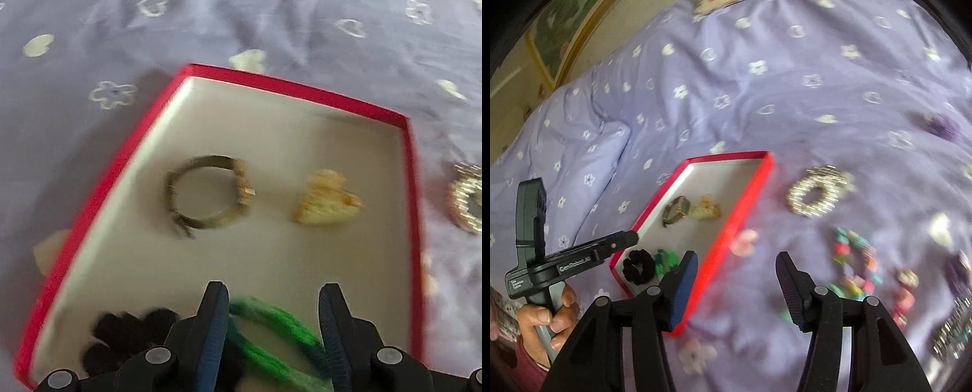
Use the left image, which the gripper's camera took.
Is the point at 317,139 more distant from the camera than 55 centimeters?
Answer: No
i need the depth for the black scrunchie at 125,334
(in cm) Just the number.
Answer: 16.0
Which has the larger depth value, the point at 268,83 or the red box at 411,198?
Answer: point at 268,83
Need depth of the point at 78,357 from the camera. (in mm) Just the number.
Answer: 161
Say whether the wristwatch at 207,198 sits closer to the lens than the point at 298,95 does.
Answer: Yes
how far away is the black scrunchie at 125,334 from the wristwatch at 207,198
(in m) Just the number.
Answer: 0.112
